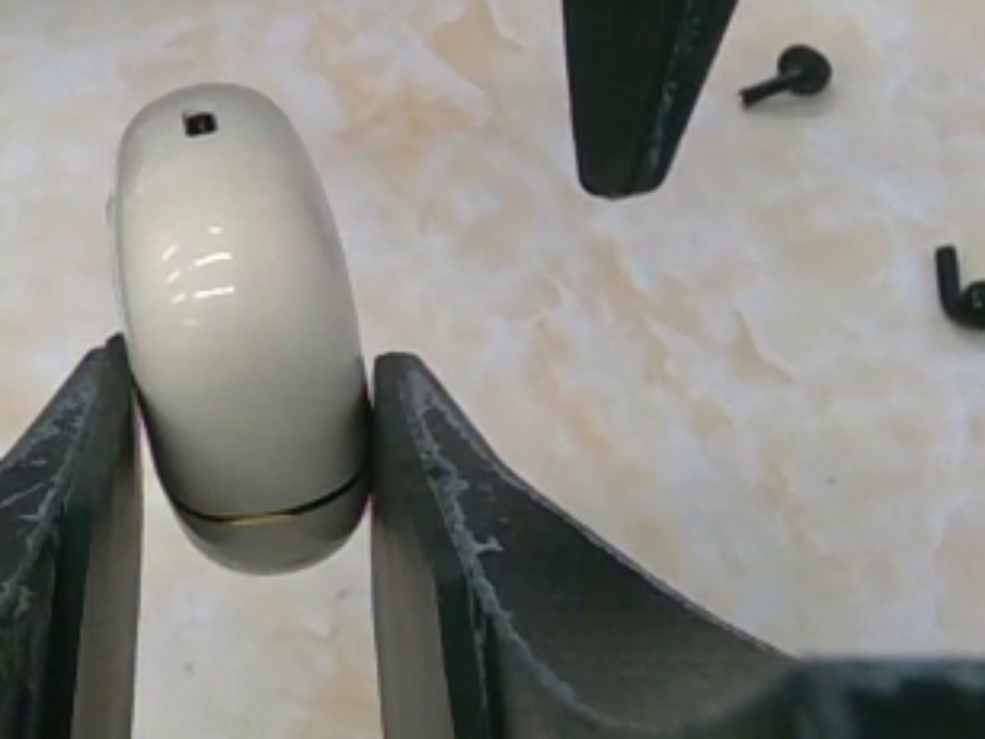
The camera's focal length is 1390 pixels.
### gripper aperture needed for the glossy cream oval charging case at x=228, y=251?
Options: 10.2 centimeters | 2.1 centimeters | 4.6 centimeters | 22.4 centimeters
2.1 centimeters

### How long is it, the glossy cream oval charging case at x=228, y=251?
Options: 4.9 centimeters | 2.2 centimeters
4.9 centimeters

